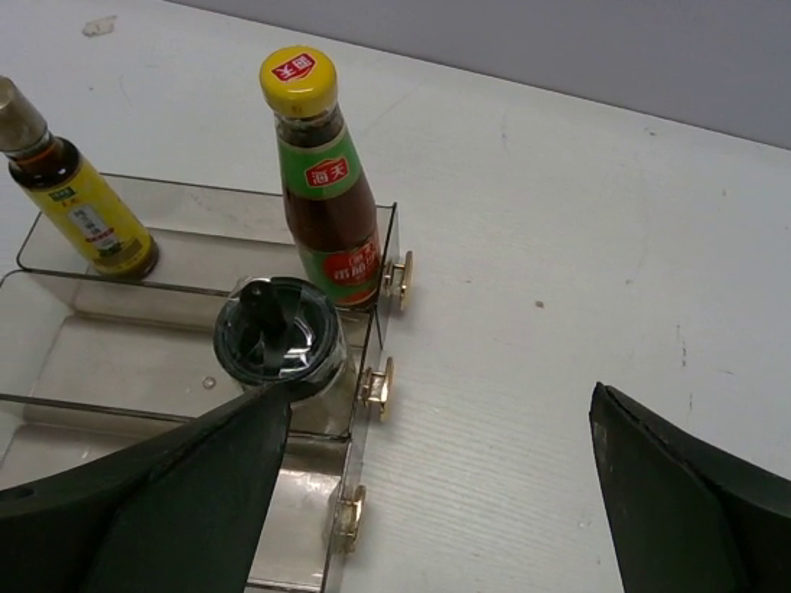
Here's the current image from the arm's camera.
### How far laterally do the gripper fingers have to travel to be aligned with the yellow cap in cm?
left 6cm

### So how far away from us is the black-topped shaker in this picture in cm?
27cm

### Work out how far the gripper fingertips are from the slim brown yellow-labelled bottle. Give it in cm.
30cm

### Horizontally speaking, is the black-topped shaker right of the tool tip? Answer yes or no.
no

